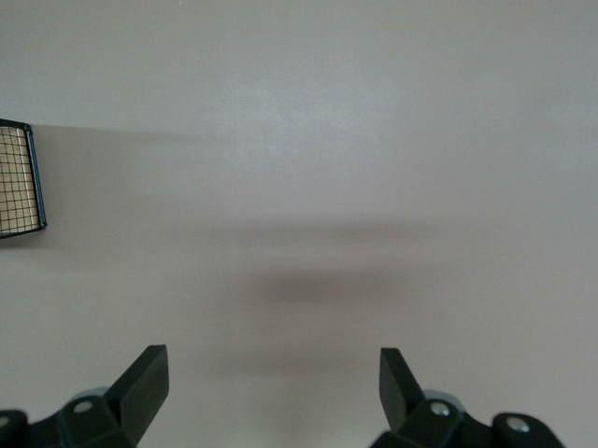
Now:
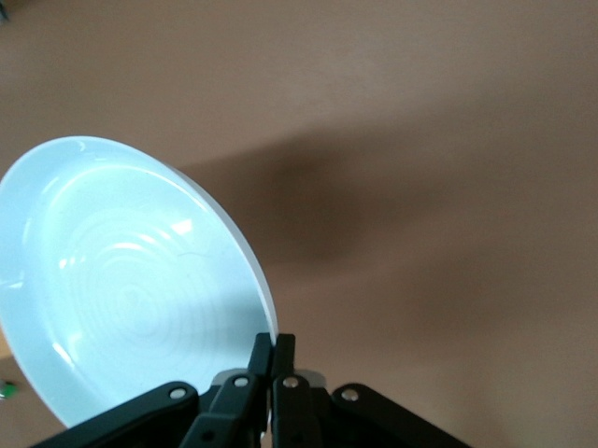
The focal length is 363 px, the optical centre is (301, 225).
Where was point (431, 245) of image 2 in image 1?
[283, 265]
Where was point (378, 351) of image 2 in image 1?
[214, 359]
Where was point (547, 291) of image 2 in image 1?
[369, 330]
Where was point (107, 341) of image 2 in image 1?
out of view
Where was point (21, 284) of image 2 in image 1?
out of view
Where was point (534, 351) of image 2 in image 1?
[350, 385]
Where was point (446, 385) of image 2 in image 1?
[269, 405]
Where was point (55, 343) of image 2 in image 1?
out of view
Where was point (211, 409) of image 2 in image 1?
on the gripper
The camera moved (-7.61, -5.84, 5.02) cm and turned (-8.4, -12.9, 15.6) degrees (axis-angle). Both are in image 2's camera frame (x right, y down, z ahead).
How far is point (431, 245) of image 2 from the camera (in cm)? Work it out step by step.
In image 1: (283, 265)
Lens distortion: small
Without the rotation = (283, 265) rotated by (8.4, 12.9, -15.6) degrees = (369, 204)
Disparity in x = 369 - 431 = -62 px
Pixels from centre = 369 - 301 = 68 px
Depth = (focal length * move right - pixels from centre * move ahead) / disparity = (363 * (-7.61) - 68 * 5.02) / (-62) = (-2762.43 - 341.36) / (-62) = -3103.79 / (-62) = 50.1 cm
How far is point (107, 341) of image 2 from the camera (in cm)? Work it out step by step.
In image 1: out of view, so can't triangulate
Depth ~ 20.5 cm
